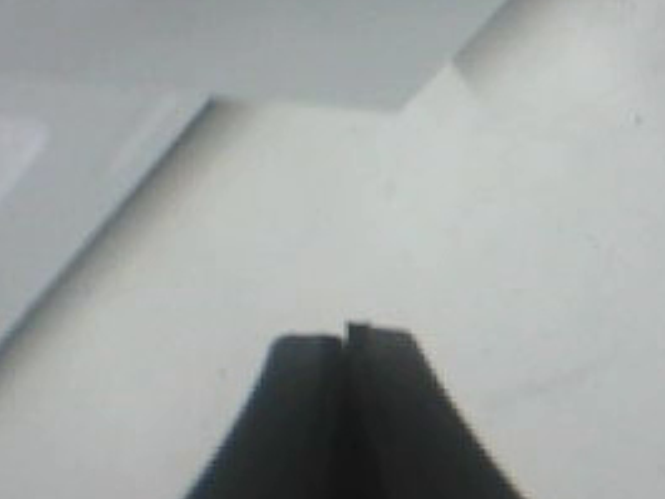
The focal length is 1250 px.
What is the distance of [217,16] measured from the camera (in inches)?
6.43

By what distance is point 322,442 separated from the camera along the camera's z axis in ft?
0.315

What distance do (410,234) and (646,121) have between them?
0.051 m

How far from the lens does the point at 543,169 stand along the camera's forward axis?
0.209 m

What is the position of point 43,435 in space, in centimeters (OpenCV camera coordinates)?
(-6.8, 4.3, 30.6)

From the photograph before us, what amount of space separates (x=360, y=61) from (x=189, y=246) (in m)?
0.094

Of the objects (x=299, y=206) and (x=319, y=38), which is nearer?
(x=319, y=38)

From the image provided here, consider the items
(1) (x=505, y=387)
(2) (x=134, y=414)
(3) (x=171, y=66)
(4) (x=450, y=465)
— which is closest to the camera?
(4) (x=450, y=465)

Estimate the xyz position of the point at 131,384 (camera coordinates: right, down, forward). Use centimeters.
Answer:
(-4.4, 3.0, 28.4)

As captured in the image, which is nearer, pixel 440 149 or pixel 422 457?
pixel 422 457

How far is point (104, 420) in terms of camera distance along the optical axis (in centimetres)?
29.0

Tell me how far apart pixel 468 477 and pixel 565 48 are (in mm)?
129

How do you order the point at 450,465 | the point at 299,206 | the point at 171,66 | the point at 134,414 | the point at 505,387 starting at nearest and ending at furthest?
the point at 450,465
the point at 171,66
the point at 505,387
the point at 299,206
the point at 134,414

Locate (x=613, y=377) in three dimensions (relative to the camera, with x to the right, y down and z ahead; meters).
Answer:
(0.044, 0.020, 0.200)

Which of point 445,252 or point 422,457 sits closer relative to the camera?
point 422,457

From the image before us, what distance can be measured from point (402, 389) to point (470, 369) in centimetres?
11.7

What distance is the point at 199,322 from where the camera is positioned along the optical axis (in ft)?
0.882

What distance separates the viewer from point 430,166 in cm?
22.6

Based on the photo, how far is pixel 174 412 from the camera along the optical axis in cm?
27.3

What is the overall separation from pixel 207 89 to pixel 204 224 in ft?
0.303

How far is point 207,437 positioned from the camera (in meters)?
0.266

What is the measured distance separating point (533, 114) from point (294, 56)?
0.050m

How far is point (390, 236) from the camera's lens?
233 mm
